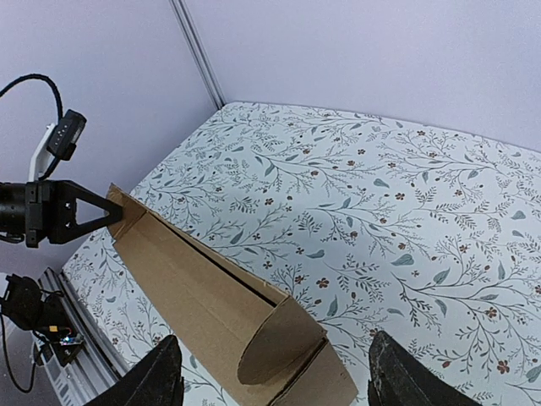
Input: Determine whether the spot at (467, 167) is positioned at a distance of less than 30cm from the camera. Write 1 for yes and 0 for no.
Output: 0
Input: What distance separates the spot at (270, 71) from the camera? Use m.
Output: The spot at (270, 71) sits about 0.724m away.
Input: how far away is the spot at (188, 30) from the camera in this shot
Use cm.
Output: 73.6cm.
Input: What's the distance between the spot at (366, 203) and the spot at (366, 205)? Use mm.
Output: Close to 6mm.
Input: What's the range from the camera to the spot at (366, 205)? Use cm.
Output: Somewhere near 46.6cm.
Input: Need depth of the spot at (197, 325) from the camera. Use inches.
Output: The depth is 7.1in.
